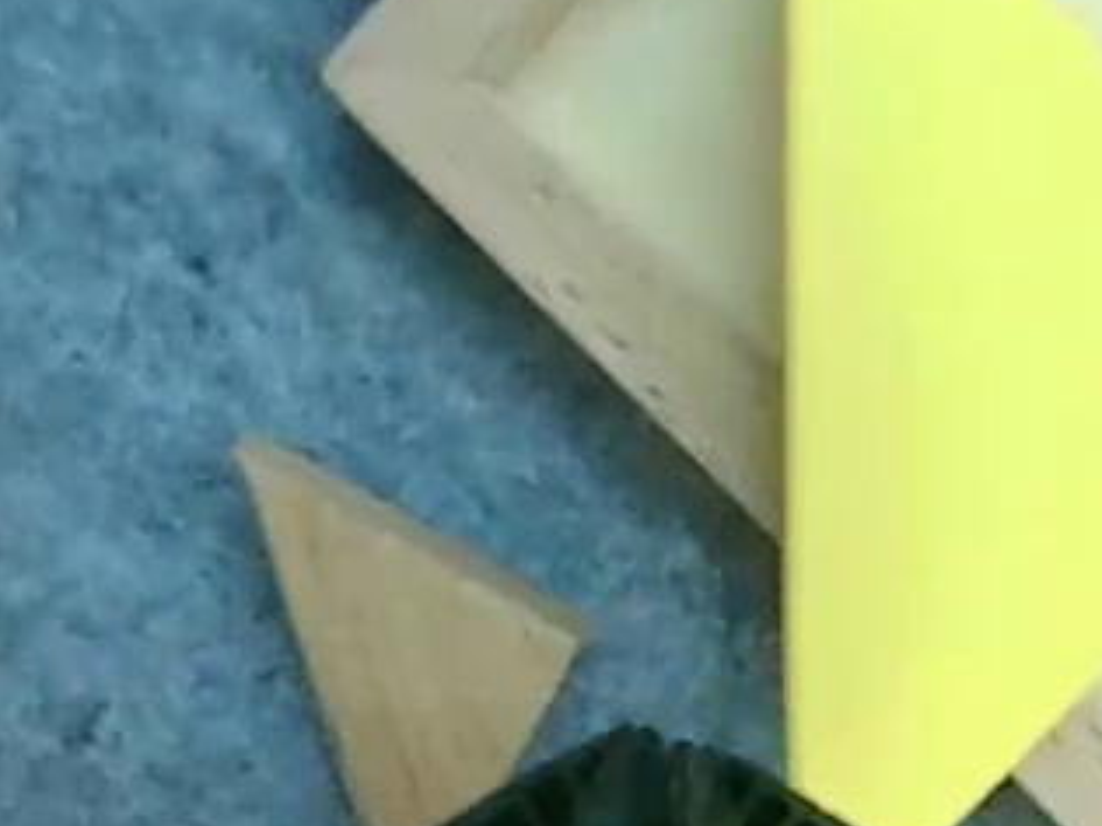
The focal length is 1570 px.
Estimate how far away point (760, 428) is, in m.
0.128
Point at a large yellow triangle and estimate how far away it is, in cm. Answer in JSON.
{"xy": [1002, 390], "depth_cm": 12.3}
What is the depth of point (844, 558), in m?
0.125
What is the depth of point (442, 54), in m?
0.124
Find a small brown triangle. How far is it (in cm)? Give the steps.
Location: (414, 638)
Edge pixels: (302, 654), (522, 584)
Span in the image = √((522 − 302)² + (654 − 584)²) = 231 px
True span ≈ 2.0 cm
Distance = focal length × true span / span in the image = 1570 × 2.0 / 231 = 13.6 cm
